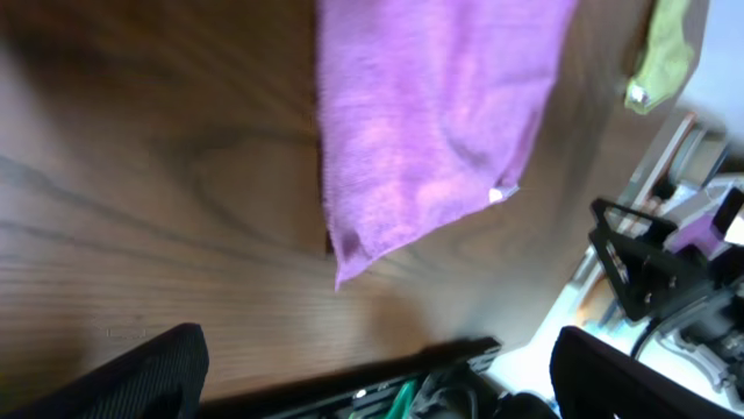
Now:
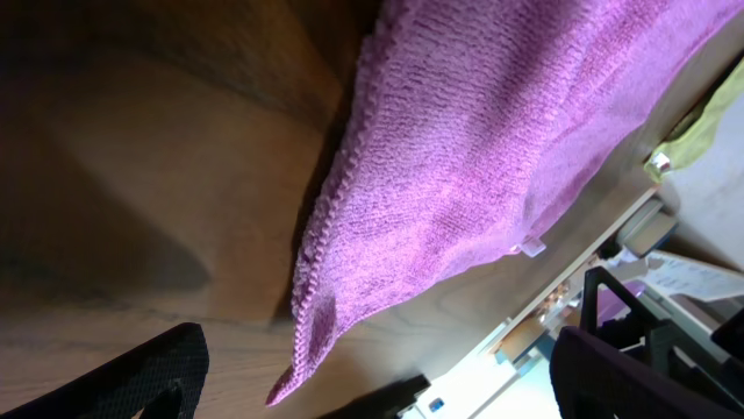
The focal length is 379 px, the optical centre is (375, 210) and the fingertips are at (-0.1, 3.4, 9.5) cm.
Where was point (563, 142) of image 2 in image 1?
[482, 111]
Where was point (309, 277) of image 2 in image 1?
[329, 219]
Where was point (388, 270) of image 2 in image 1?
[387, 216]
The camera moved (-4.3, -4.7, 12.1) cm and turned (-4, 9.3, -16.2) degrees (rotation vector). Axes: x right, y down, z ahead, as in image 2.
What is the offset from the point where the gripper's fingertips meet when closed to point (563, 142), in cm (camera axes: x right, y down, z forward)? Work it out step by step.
Match in image 1: (482, 111)
Lens distortion: small
With the camera's turn undone = (482, 111) rotated by (4, -9.3, 16.2) degrees = (446, 112)
Disparity in x = 446 - 563 = -117 px
Pixels from centre = 446 - 375 = 71 px
Depth = (focal length * move right - pixels from centre * move ahead) / disparity = (379 * (-4.3) - 71 * 12.1) / (-117) = (-1629.7 - 859.1) / (-117) = -2488.8 / (-117) = 21.3 cm
Right of the camera = (x - centre x) * depth / focal length = (563 - 375) * 21.3 / 379 = 10.6 cm
Down from the camera = (y - centre y) * depth / focal length = (142 - 210) * 21.3 / 379 = -3.8 cm
Offset = (right, down, depth) - fingertips = (10.6, -3.8, 21.3) - (-0.1, 3.4, 9.5) = (10.7, -7.2, 11.8) cm
Between the fingers? no
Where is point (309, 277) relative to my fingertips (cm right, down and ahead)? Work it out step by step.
Match in image 1: (329, 219)
Lens distortion: small
With the camera's turn undone = (329, 219) rotated by (4, -9.3, 16.2) degrees = (268, 170)
Disparity in y = 170 - 277 = -107 px
Pixels from centre = 170 - 210 = -40 px
Depth = (focal length * move down - pixels from centre * move ahead) / disparity = (379 * (-4.7) - (-40) * 12.1) / (-107) = (-1781.3 - (-484)) / (-107) = -1297.3 / (-107) = 12.1 cm
Right of the camera = (x - centre x) * depth / focal length = (309 - 375) * 12.1 / 379 = -2.1 cm
Down from the camera = (y - centre y) * depth / focal length = (277 - 210) * 12.1 / 379 = 2.1 cm
Offset = (right, down, depth) - fingertips = (-2.1, 2.1, 12.1) - (-0.1, 3.4, 9.5) = (-2.0, -1.3, 2.6) cm
Between the fingers? no
